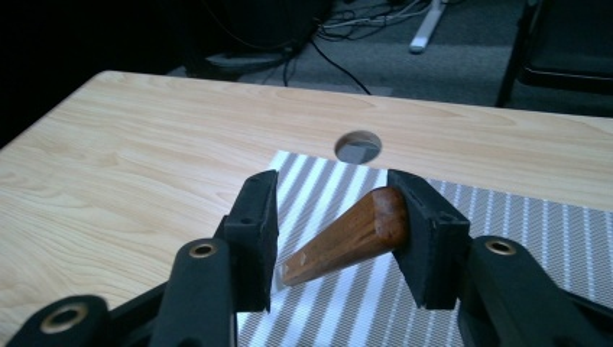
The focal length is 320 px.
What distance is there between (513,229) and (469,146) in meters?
0.091

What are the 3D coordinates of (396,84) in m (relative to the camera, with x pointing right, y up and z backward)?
(0.402, 0.393, -1.390)

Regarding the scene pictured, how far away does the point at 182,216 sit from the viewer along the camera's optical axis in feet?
1.074

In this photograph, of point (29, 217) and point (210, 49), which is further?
point (210, 49)

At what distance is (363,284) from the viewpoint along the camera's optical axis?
0.243m

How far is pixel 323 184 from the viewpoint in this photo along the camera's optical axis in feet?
1.023

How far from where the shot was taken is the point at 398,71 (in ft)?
4.738

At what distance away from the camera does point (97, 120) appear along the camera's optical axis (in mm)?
492

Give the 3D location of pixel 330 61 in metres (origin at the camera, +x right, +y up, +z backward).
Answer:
(0.125, 0.575, -1.613)

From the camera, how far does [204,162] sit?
37.2 cm

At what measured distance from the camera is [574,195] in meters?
0.248

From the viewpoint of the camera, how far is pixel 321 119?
374 millimetres

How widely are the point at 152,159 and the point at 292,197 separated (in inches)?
8.11

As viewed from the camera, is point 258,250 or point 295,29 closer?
point 258,250

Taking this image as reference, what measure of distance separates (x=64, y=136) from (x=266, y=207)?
54.7cm

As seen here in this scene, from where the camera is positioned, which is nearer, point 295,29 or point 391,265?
point 391,265

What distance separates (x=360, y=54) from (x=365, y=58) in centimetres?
5.0

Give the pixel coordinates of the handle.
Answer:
(347, 234)
